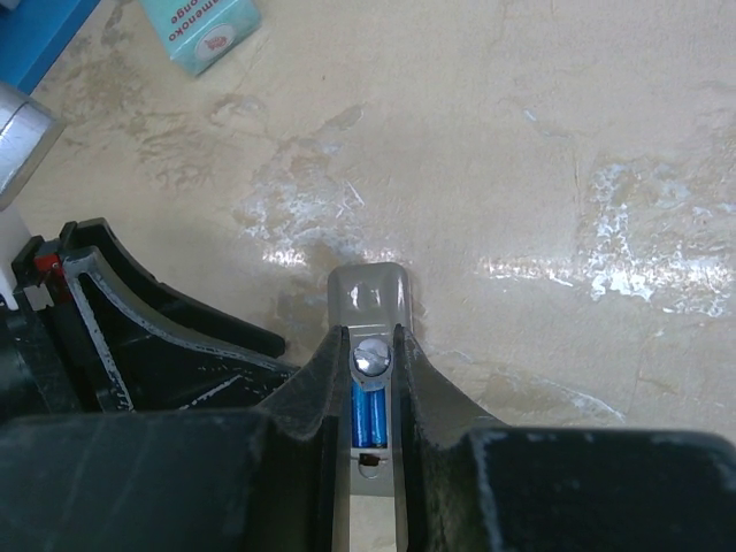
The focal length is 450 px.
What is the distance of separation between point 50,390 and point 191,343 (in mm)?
52

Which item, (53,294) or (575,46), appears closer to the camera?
(53,294)

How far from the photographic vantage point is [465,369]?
0.259 metres

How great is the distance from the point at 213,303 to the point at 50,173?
205mm

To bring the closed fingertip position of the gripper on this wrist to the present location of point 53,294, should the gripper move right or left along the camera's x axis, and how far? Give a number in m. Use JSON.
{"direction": "left", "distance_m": 0.117}

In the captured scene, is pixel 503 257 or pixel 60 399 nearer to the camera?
pixel 60 399

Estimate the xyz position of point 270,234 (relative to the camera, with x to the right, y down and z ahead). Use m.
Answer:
(-0.072, -0.033, 0.307)

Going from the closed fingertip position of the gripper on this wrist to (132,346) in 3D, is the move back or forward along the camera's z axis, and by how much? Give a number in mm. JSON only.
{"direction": "forward", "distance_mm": 31}

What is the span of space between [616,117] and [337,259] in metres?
0.181

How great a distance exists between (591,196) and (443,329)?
111 millimetres

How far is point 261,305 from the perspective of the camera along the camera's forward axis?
30.3 cm

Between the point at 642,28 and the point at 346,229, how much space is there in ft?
0.668

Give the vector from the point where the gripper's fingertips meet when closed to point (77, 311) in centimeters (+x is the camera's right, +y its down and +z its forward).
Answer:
(-11.1, -0.7, 1.9)

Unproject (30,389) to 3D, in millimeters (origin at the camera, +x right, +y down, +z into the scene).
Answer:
(-132, 40, 170)

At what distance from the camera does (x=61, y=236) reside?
7.58 inches

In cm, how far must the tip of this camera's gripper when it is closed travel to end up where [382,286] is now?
11.1

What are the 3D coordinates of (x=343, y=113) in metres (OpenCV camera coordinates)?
(-0.023, -0.113, 0.300)

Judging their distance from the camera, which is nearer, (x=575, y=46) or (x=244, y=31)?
(x=575, y=46)

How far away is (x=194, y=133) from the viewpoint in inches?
13.24

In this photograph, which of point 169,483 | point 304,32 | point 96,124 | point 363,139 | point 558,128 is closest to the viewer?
point 169,483

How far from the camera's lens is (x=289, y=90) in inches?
12.41

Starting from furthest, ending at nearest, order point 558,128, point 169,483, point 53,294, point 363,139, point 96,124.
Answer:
point 96,124
point 363,139
point 558,128
point 53,294
point 169,483

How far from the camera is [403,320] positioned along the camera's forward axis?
0.838 feet

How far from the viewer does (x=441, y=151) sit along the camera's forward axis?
277mm

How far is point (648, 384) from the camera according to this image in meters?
0.231

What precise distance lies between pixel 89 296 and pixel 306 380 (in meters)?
0.113

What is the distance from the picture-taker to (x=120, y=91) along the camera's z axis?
1.195ft
